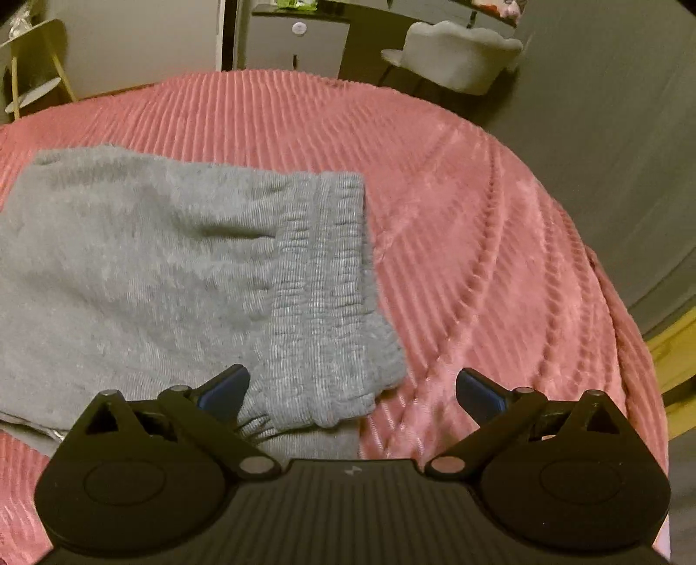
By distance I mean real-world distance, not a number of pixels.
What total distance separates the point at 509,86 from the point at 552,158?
1.417 feet

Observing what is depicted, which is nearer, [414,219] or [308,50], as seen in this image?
[414,219]

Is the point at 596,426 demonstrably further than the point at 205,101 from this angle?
No

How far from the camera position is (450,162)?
38.3cm

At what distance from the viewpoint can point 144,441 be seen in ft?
0.18

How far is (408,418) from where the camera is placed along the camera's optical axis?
177mm

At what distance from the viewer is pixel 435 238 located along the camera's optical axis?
0.958ft

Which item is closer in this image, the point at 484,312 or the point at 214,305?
the point at 214,305

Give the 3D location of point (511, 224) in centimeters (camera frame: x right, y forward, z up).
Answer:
(18.2, 33.7, 8.3)

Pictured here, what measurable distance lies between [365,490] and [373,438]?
12.6cm

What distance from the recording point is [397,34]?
101.9 cm

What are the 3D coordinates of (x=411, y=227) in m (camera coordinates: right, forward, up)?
(0.053, 0.293, 0.063)

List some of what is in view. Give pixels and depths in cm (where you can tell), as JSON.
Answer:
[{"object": "pale upholstered chair", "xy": [457, 57], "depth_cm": 90.6}, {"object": "pants", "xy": [152, 278]}, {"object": "ribbed elastic waistband", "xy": [322, 296]}, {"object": "bedspread", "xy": [500, 261], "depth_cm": 29.8}, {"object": "cabinet", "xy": [300, 44], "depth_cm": 98.3}]

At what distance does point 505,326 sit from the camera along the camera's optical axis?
0.851 feet

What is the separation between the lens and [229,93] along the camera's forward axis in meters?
0.37

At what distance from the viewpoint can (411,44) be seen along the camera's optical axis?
93.1cm

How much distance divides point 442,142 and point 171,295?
0.40m

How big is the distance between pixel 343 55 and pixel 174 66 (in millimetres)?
962
